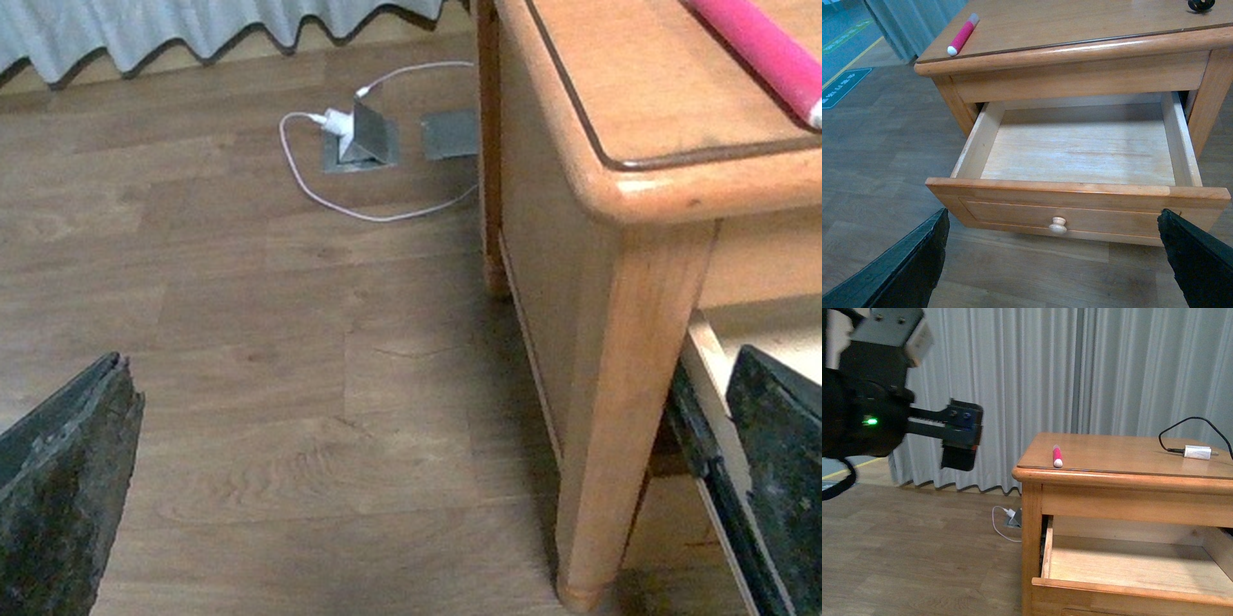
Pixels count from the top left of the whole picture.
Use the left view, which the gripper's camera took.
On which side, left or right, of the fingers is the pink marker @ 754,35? right
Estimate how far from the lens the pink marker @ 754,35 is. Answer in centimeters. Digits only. 27.5
